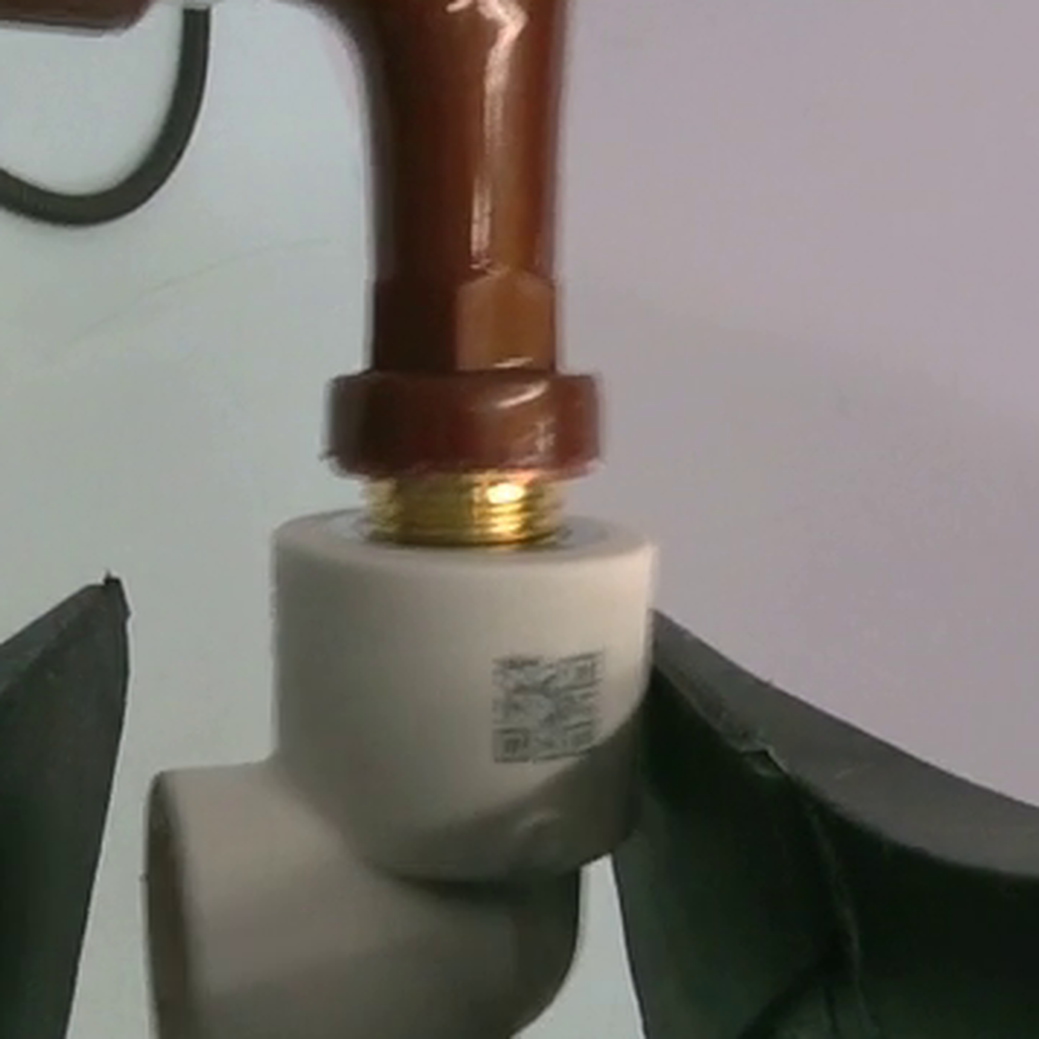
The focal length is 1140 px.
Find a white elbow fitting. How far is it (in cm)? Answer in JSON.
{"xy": [362, 897], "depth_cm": 10.5}
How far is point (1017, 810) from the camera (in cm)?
7.7
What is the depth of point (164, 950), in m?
0.104
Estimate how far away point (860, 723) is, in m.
0.693
